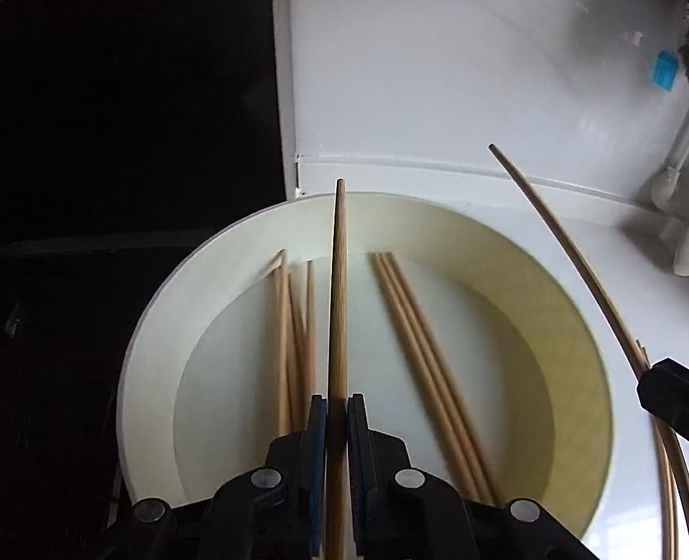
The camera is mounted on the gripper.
Say how far the surface at 16,333 is from the surface at 504,315.
About 0.401 m.

Straight-line distance, the surface at 98,439 to the surface at 204,10?
About 0.315 m.

Is the distance from the camera to the surface at 279,250 greater than the distance to the surface at 204,10? (Y/N)
Y.

which is nearer, the surface at 352,11 or the surface at 98,439
The surface at 98,439.

Give me the range from the camera to the surface at 504,315.
About 0.282 m.

Estimate the camera's range to the surface at 16,333.
About 0.215 m.

how far away is the surface at 389,25 from the camera in this shot
About 0.277 m.

need distance the surface at 389,25 to the surface at 352,11
About 0.035 m.

